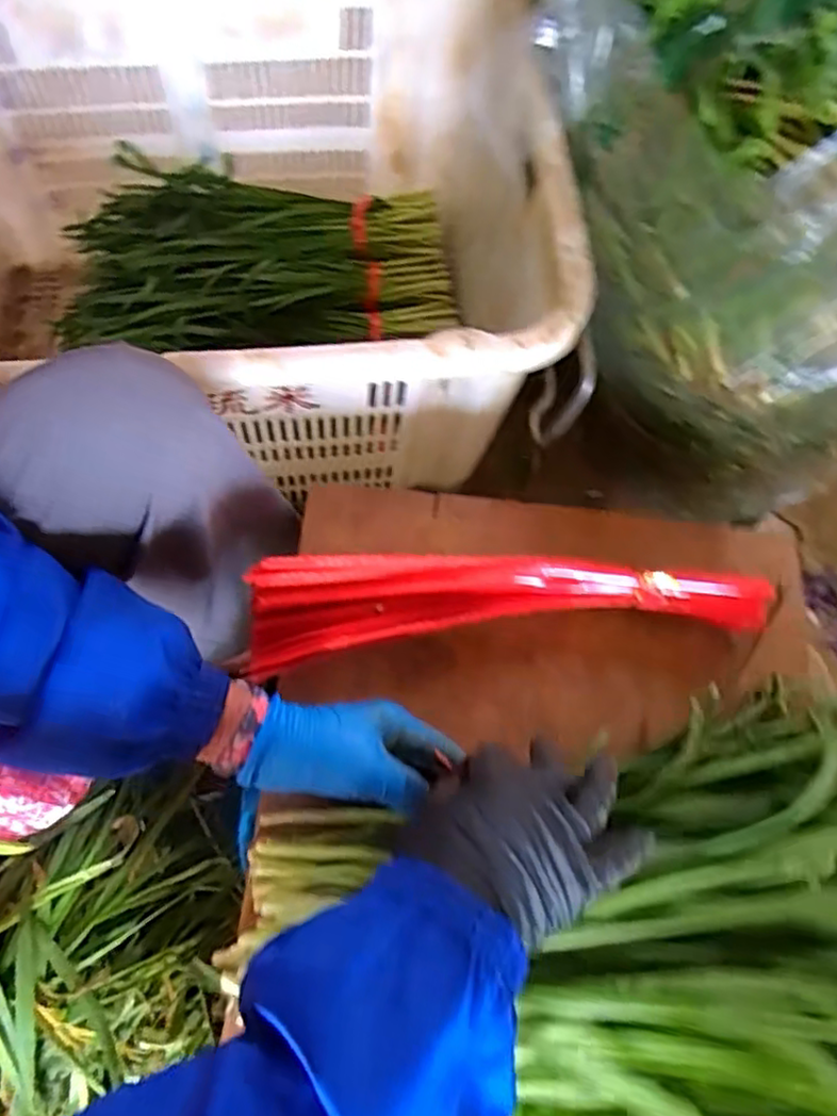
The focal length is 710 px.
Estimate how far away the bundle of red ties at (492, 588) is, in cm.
47.4
